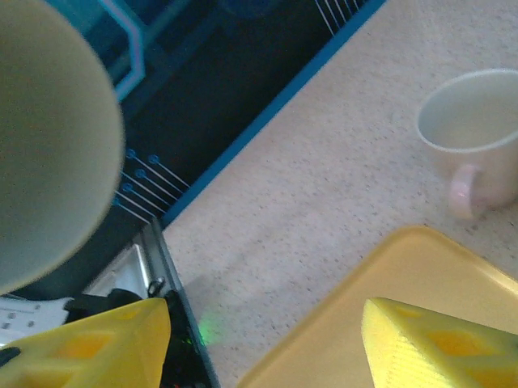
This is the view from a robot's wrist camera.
Operator: Pushed sideways the short way to the frame's border, which border does the pale upright mug @ (473, 133) hit, right or left?
Robot: right
Operator: A card covers exactly one half of the image, left or right. Which half must it be if the part of the tray @ (344, 339) is showing?
Robot: left
